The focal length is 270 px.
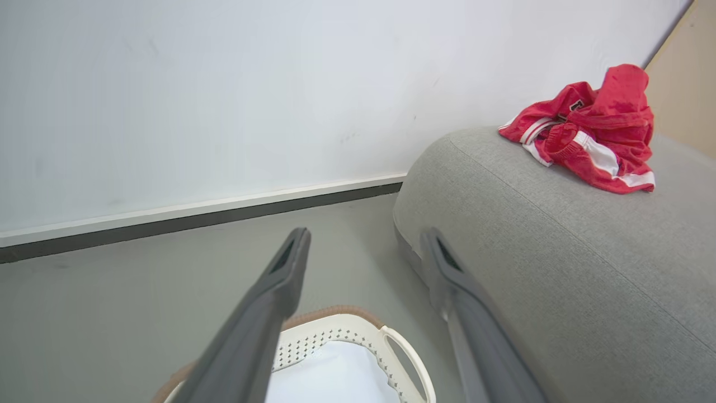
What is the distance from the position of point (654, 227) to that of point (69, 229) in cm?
93.9

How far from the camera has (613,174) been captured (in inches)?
15.28

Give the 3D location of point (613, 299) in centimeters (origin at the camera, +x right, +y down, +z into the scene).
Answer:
(29.9, 10.0, 30.7)

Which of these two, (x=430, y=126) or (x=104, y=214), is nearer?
(x=104, y=214)

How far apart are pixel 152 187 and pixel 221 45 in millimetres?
301

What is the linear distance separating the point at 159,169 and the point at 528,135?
66.5 centimetres

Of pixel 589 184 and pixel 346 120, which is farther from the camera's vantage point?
pixel 346 120

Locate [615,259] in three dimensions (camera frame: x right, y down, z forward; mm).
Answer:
(312, 56, 321)

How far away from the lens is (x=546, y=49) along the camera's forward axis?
79.2 cm

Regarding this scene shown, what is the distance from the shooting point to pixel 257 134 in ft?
1.83

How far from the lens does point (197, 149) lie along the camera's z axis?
0.52 m

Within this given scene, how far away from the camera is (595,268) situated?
32.5 cm

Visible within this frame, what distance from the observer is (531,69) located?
2.703ft

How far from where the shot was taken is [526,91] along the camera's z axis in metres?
0.89

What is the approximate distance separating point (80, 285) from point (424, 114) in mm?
840

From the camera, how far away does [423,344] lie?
1.722ft

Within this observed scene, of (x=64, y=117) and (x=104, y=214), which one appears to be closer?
(x=64, y=117)
